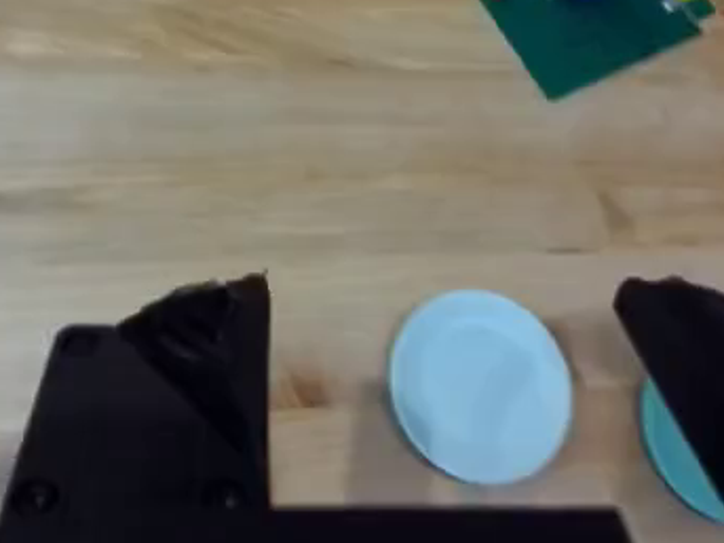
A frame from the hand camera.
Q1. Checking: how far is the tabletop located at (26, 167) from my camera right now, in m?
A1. 0.430

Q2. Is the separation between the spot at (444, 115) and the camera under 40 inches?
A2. Yes.

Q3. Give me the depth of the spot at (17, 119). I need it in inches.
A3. 17.2

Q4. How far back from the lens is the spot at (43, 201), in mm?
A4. 427

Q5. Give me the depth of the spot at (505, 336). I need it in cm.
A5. 48.9

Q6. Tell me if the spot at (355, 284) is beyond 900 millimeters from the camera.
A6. No.

